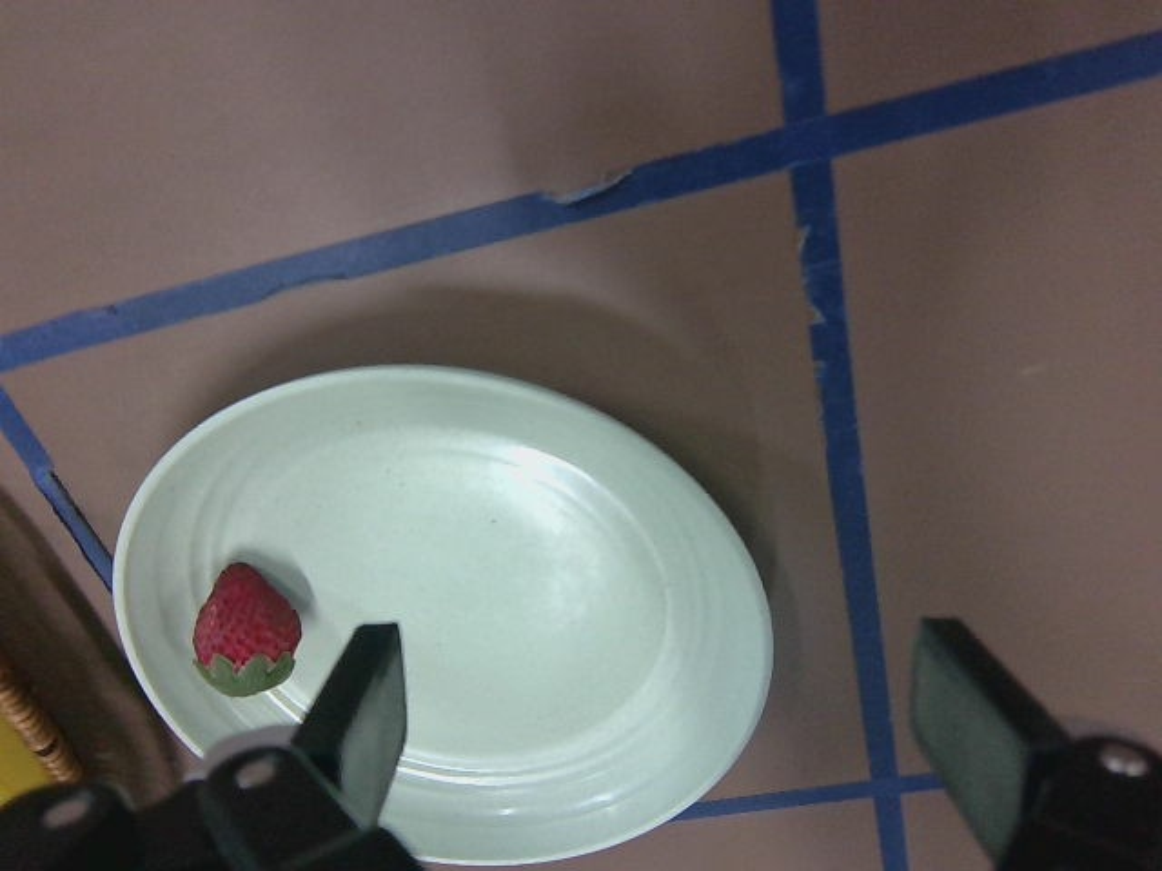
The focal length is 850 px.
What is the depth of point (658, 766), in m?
0.286
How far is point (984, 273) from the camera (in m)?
0.211
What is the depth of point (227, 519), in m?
0.251
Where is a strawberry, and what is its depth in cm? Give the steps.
Pixel: (247, 630)
Edges: (207, 600), (284, 677)
Apparent span = √((284 - 207)² + (677 - 600)²) = 109 px
Physical span ≈ 3.3 cm
Distance = focal length × physical span / apparent span = 850 × 3.3 / 109 = 25.7 cm
